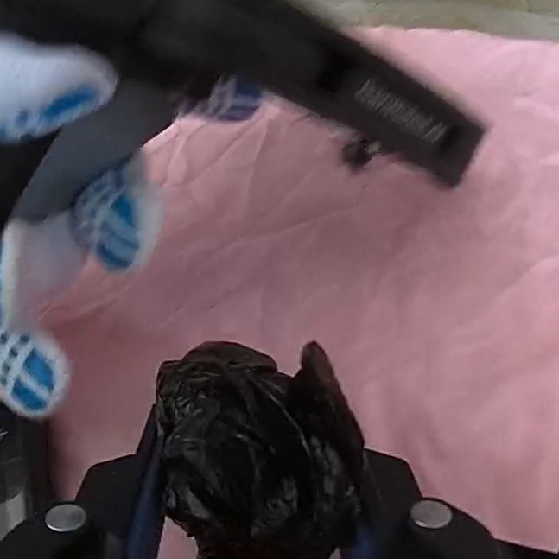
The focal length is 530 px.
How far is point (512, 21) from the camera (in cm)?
178.6
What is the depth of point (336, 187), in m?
0.205
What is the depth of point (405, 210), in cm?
18.7
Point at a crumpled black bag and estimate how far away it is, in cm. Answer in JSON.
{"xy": [254, 475], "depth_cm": 9.3}
